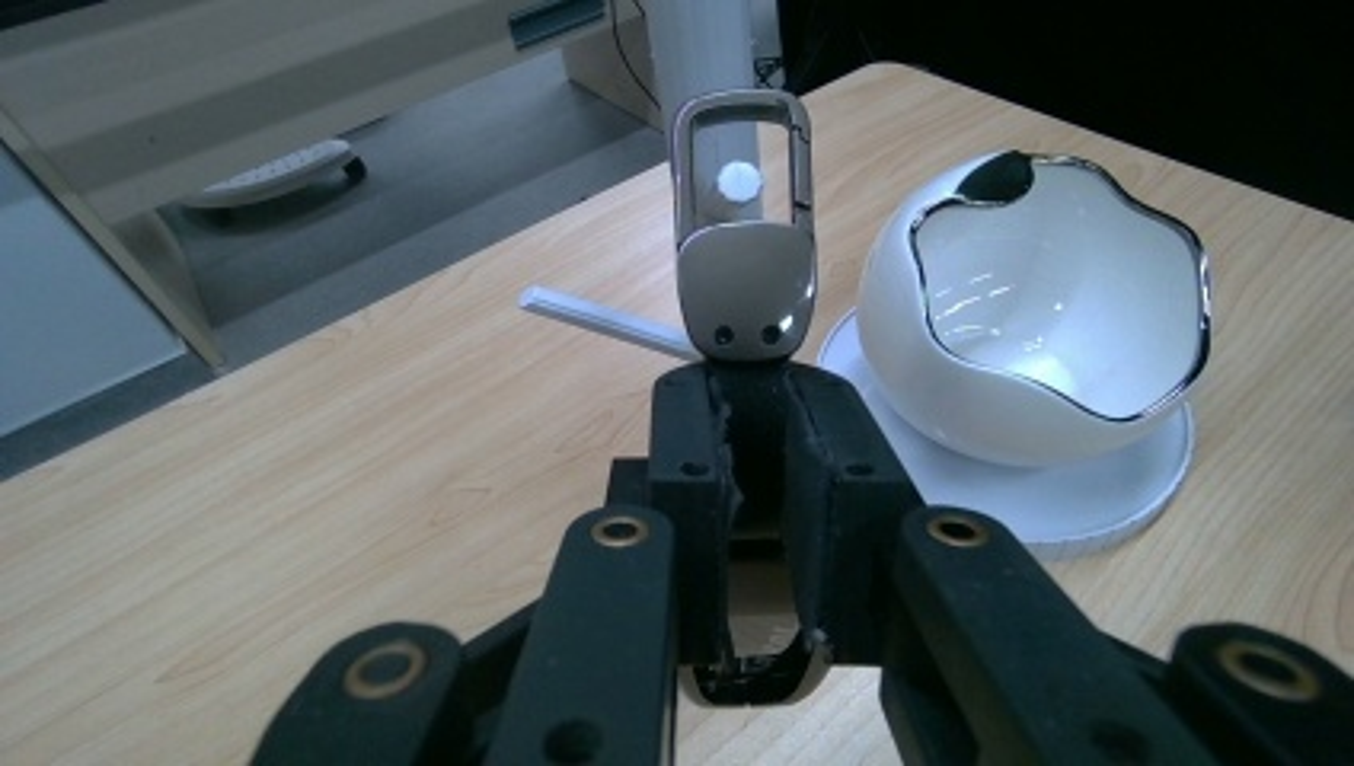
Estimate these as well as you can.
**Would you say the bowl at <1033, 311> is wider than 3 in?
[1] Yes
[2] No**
1

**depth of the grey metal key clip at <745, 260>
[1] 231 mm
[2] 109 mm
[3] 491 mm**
2

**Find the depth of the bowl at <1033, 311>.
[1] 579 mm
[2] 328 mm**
2

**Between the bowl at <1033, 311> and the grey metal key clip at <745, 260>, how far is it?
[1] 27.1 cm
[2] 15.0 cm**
1

